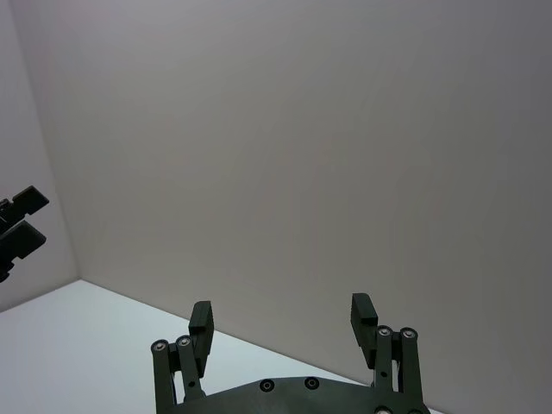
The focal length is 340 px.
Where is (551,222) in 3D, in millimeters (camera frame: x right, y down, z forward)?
(234, 13, 284)

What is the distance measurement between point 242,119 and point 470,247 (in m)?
0.30

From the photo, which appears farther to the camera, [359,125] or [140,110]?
[140,110]

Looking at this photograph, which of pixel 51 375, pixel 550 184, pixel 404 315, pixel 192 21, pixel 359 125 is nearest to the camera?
pixel 550 184

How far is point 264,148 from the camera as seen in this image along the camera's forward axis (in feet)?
1.44

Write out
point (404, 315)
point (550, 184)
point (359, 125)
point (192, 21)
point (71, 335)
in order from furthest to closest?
point (71, 335), point (192, 21), point (404, 315), point (359, 125), point (550, 184)

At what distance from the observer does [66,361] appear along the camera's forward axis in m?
0.57

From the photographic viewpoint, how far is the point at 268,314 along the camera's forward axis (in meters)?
0.53

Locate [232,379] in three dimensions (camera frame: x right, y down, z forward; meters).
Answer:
(-0.060, 0.246, 0.484)

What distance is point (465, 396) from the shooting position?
0.38m

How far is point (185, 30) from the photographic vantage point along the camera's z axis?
1.488ft

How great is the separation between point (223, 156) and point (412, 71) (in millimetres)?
273

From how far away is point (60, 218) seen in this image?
843 mm

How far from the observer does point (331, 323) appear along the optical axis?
0.46 meters

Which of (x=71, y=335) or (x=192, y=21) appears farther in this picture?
(x=71, y=335)

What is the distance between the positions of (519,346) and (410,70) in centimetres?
28.7

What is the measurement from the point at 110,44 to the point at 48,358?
1.796 feet

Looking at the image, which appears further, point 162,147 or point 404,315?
point 162,147

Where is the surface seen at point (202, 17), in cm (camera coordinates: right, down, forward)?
(-9.2, -24.1, 42.9)

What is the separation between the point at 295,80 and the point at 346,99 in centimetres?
6.5

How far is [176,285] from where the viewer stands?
65.4 centimetres

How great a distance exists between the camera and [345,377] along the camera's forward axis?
1.547ft

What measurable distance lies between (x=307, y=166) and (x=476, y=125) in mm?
180
